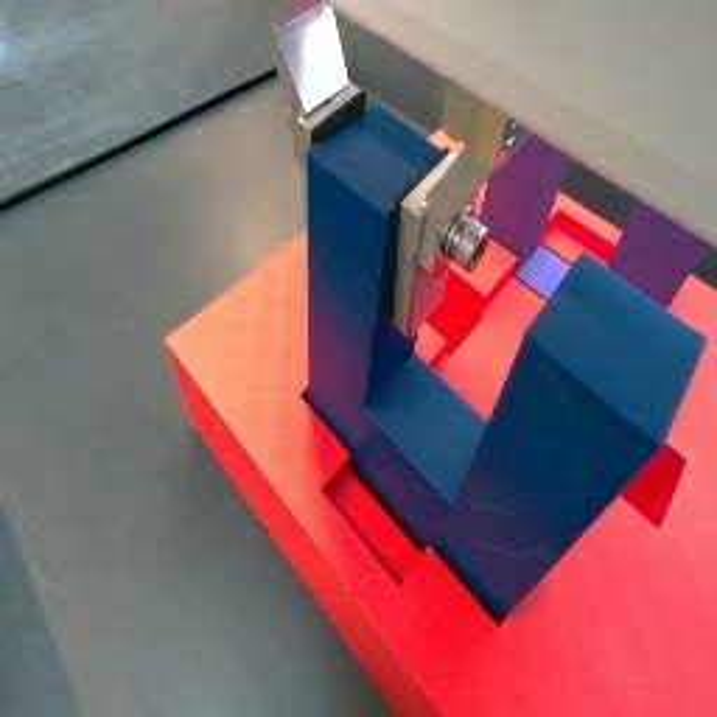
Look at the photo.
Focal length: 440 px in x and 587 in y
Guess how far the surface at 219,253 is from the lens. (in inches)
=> 12 in
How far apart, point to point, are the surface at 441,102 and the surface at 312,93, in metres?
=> 0.31 m
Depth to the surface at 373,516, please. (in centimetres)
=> 18 cm
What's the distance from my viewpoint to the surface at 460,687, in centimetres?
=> 14 cm
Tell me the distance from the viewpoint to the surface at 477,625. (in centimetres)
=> 15 cm
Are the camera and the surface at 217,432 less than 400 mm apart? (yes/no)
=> yes
